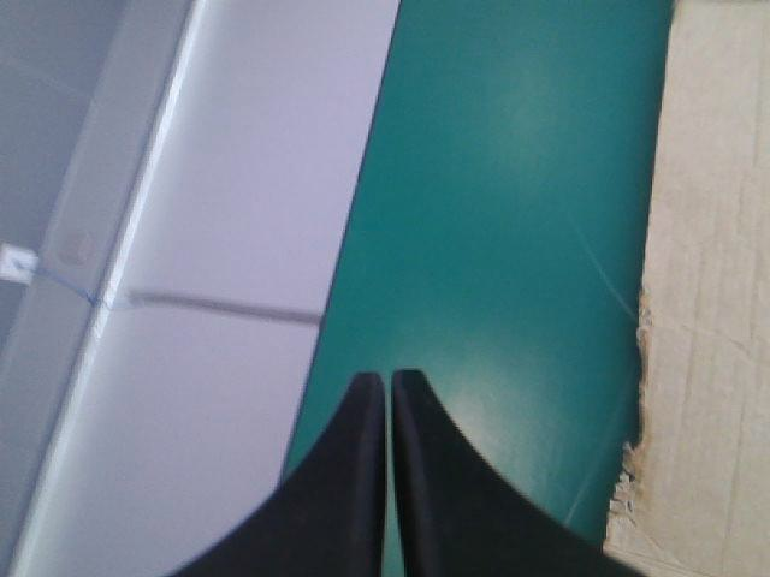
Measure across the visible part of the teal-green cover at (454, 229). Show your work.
Real span ~ 17.5 cm
Endpoints: (352, 206), (640, 273)
Span in the image = sqrt((640 - 352)**2 + (273 - 206)**2) = 296 px
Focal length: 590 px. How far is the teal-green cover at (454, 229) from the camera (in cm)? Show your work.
Depth = focal length * real span / span in the image = 590 * 17.5 / 296 = 34.9 cm
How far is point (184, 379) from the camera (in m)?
0.429
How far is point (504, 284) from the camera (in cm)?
32.1
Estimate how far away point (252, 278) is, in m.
0.424
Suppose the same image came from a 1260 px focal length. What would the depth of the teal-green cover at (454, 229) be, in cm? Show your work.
Depth = focal length * real span / span in the image = 1260 * 17.5 / 296 = 74.5 cm
